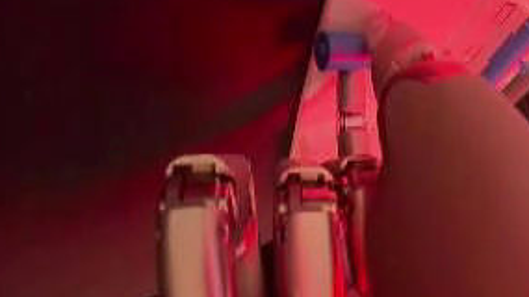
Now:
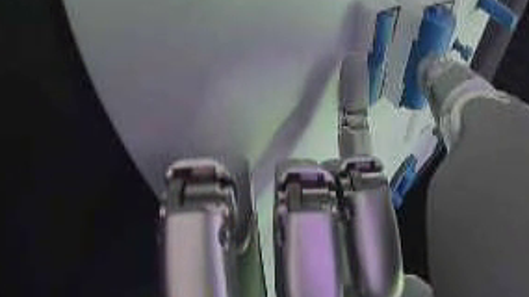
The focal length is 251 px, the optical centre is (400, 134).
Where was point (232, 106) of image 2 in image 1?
[408, 0]
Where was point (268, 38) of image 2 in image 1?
out of view
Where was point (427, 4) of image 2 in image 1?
out of view
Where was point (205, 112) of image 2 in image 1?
out of view
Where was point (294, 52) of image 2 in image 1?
out of view
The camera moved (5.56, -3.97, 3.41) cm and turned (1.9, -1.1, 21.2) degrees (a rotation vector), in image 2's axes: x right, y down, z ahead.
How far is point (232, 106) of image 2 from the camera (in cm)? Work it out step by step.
Same point in image 1: (408, 0)
Lens distortion: too large to triangulate
Estimated depth ≈ 8.9 cm
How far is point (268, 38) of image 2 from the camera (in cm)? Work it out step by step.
Same point in image 1: out of view, so can't triangulate
Estimated depth ≈ 8.8 cm
